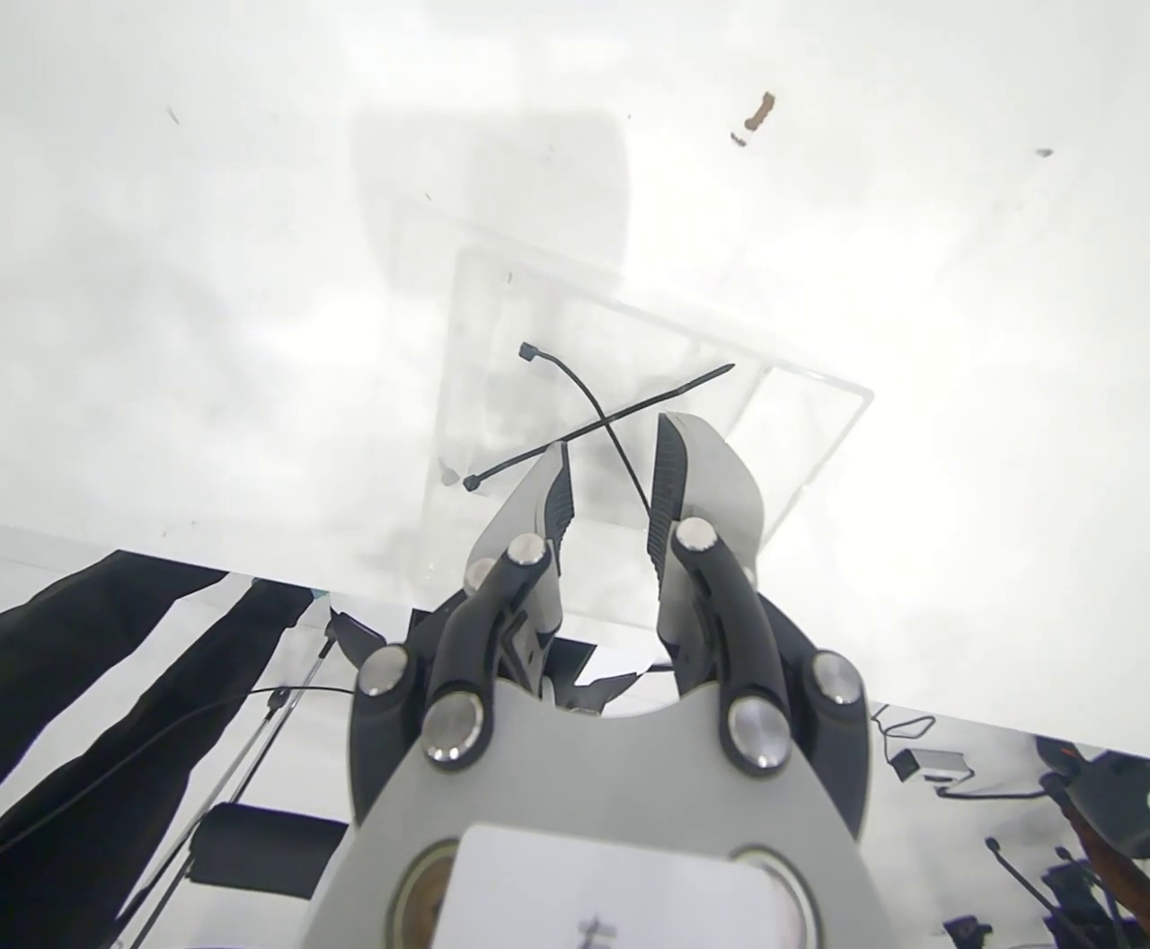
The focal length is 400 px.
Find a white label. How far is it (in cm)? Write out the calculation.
Pixel: (521, 888)
Opposite edges: (448, 886), (772, 886)
Size in pixels = 772 - 448 = 324 px
Actual size ~ 3.7 cm
Distance from the camera = focal length * actual size / size in pixels = 400 * 3.7 / 324 = 4.6 cm
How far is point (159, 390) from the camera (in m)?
0.127
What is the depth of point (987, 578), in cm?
18.2
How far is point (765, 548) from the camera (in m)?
0.170
